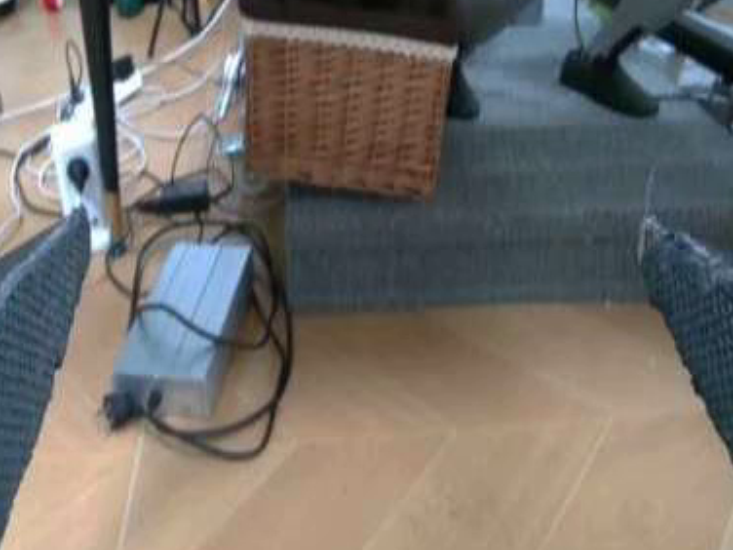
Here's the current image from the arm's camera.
Point 41,301 has a depth from the camera of 10 centimetres.
The front-to-back separation from point 488,511 back to point 451,178 is 28 centimetres.
Looking at point 706,531 and point 176,188, the one further back is point 176,188.
Point 424,160 sits 94 centimetres from the camera.
From the viewpoint of this photo, point 648,162 is 106 centimetres away.
distance from point 648,162 to point 451,178 is roughly 32 centimetres
